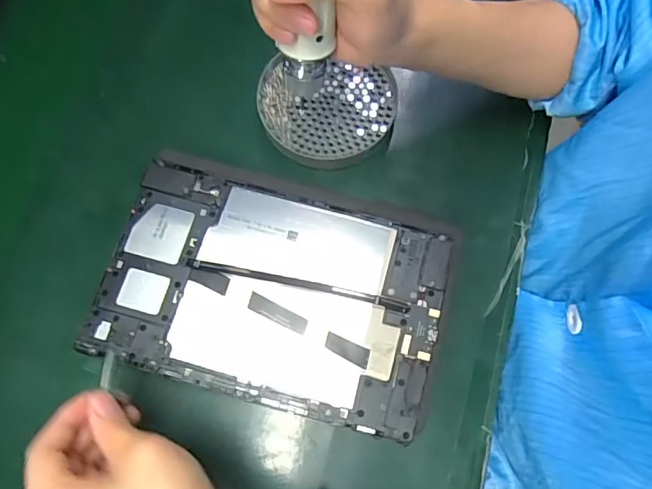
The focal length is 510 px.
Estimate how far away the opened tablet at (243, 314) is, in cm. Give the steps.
Edges: (107, 267), (438, 338)
Real size ≈ 24.4 cm
Size in the image = √((438 - 107)² + (338 - 267)²) = 339 px
Depth = focal length × real size / size in the image = 510 × 24.4 / 339 = 36.7 cm
